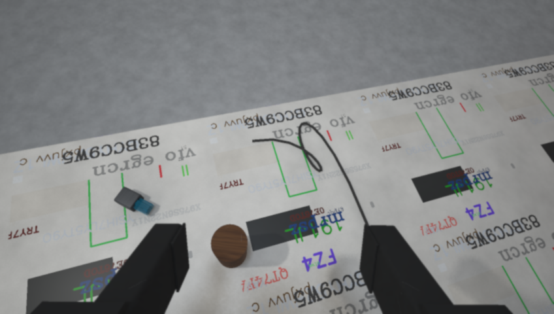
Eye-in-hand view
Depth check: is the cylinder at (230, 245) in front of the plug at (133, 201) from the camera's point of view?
yes
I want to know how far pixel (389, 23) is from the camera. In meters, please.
1.573 m
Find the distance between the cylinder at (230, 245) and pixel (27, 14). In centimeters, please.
172.5 cm
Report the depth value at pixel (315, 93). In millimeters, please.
1317 mm
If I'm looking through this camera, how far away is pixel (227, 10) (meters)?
1.486 m
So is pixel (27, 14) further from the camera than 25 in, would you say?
yes
